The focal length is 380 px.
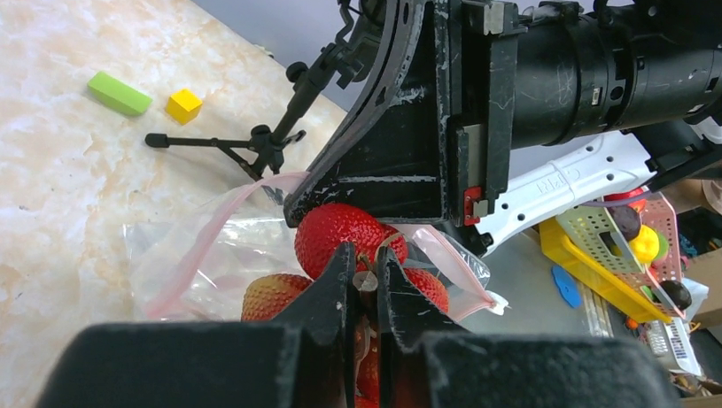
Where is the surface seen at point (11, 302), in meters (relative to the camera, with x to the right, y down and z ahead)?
(-0.255, 0.072, 0.280)

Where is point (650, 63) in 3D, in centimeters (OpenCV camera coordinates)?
(12.2, -5.9, 15.8)

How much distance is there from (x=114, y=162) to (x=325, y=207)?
0.31m

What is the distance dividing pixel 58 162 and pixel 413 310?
1.277ft

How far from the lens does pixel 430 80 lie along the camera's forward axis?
15.4 centimetres

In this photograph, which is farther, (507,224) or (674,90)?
(507,224)

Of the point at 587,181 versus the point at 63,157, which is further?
the point at 587,181

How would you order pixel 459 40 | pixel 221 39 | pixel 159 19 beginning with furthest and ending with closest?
pixel 221 39, pixel 159 19, pixel 459 40

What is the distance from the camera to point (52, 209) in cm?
32.3

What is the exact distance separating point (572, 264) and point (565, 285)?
0.04m

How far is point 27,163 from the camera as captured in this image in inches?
12.98

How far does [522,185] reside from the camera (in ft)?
1.31

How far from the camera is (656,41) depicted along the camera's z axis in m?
0.16

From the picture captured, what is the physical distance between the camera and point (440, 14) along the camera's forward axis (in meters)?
0.14

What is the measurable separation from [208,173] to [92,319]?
18.3 centimetres

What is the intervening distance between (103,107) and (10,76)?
0.242ft

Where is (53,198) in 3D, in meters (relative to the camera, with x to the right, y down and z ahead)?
(-0.263, -0.005, 0.328)

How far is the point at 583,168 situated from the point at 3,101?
0.56 metres

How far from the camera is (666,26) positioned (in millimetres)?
153

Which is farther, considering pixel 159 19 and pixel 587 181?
pixel 159 19

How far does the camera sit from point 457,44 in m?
0.14

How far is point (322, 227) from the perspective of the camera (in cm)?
15.8

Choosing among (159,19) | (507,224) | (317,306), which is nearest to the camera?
(317,306)
